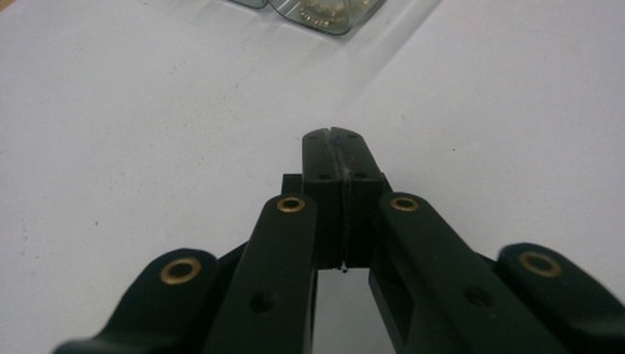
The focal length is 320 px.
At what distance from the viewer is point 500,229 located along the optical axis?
0.103 metres

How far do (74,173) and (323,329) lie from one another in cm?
14.9

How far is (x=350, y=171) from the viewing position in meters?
0.092

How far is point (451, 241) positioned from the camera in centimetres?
6.6

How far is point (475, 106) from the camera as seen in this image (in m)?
0.126

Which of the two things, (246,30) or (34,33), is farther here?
(34,33)

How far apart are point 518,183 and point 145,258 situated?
14.3 centimetres

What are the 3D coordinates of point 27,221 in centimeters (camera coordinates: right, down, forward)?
(-13.8, 2.2, 15.4)

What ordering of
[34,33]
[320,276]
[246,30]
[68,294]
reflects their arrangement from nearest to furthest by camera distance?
[320,276] < [68,294] < [246,30] < [34,33]

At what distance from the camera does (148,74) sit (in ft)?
0.617

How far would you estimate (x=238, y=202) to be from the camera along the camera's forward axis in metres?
0.131

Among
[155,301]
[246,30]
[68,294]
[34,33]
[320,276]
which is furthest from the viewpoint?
[34,33]

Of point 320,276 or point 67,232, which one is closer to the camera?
point 320,276

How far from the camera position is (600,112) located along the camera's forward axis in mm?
113

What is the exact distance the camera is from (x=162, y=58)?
0.629ft

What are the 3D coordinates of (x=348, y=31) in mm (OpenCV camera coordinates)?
(18, -71, 156)

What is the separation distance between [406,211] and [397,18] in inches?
4.81

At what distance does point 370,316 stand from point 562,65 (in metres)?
0.122

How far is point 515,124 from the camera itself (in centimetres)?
11.8

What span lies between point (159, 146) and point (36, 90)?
126 mm

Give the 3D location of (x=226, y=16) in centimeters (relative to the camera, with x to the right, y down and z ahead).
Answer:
(-5.3, -9.9, 19.6)

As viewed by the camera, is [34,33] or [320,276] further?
[34,33]
